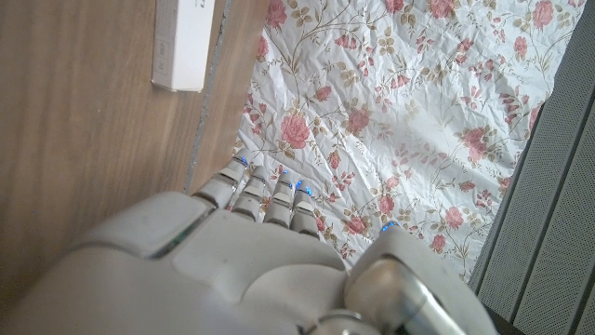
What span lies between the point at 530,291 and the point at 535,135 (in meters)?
0.793

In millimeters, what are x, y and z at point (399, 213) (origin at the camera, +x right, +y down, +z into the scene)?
(287, 105, 609)

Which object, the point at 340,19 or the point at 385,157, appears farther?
the point at 385,157

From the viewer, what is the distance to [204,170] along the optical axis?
1.139 ft

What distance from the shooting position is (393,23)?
0.527 meters

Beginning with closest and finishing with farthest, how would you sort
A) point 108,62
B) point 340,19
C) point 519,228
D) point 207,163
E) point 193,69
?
point 108,62 → point 193,69 → point 207,163 → point 340,19 → point 519,228

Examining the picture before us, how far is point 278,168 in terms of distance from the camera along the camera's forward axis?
56.0 cm

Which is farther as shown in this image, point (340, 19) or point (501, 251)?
point (501, 251)

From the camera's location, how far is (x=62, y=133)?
105mm

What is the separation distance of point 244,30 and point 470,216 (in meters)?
0.771

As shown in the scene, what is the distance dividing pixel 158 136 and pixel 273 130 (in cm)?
36.8

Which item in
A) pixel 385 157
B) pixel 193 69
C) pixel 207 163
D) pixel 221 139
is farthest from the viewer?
pixel 385 157

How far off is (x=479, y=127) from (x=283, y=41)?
59.1cm

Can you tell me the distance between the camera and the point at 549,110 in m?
1.158

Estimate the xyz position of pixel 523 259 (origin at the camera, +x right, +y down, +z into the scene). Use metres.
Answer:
(1.198, 0.420, 1.123)

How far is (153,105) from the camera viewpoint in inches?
6.69

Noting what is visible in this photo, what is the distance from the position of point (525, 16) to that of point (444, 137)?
35.0cm

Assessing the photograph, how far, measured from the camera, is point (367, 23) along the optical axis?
0.519 metres

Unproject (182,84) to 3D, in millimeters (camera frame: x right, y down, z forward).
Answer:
(-100, -70, 175)

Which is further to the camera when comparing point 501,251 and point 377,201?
point 501,251

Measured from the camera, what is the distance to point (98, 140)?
4.96 inches

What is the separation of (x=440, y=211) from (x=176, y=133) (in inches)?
27.59

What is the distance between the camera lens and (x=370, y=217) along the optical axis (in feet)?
1.977
